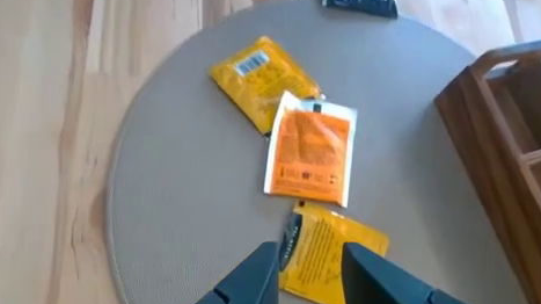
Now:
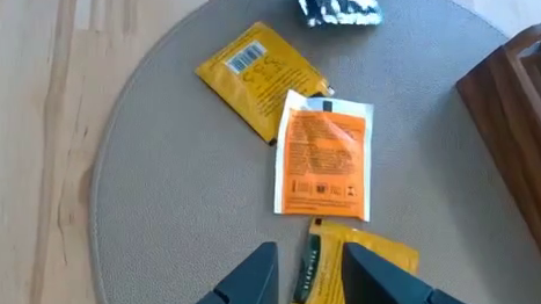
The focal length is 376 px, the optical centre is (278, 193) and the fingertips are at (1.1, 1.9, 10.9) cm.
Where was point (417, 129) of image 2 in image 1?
[396, 131]
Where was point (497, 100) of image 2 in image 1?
[465, 111]
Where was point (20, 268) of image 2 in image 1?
[37, 285]
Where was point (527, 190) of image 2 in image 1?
[490, 189]
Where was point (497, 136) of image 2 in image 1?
[467, 142]
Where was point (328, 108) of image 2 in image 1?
[317, 109]
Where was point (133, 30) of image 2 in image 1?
[137, 70]
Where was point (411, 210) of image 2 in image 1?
[385, 200]
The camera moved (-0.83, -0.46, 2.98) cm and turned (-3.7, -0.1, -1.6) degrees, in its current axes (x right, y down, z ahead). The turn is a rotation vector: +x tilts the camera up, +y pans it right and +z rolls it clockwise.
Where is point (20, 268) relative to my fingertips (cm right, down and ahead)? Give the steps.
Match in image 1: (37, 285)
Lens distortion: small
Corrected for the turn = (37, 285) rotated by (3.7, 0.1, 1.6) degrees = (39, 253)
Disparity in x = 39 - 20 = 19 px
Pixels from centre = 39 - 278 = -239 px
Depth = (focal length * move right - pixels from centre * move ahead) / disparity = (376 * (-0.83) - (-239) * 2.98) / 19 = (-312.08 - (-712.22)) / 19 = 400.14 / 19 = 21.1 cm
Right of the camera: about -14.7 cm
Down from the camera: about 4.3 cm
From the fingertips = (right, down, depth) - fingertips = (-14.7, 4.3, 21.1) - (1.1, 1.9, 10.9) = (-15.8, 2.4, 10.2) cm
Would closing now pinch that exact spot? no
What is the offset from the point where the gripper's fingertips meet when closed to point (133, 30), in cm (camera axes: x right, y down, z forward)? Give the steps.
Match in image 1: (137, 70)
Lens distortion: small
Corrected for the turn = (137, 70) rotated by (3.7, 0.1, 1.6) degrees = (138, 39)
Disparity in y = 39 - 30 = 9 px, too small to triangulate
Depth by eye: about 25.1 cm
Right of the camera: about -9.8 cm
Down from the camera: about -11.0 cm
From the fingertips = (right, down, depth) - fingertips = (-9.8, -11.0, 25.1) - (1.1, 1.9, 10.9) = (-10.9, -12.9, 14.2) cm
Would closing now pinch that exact spot? no
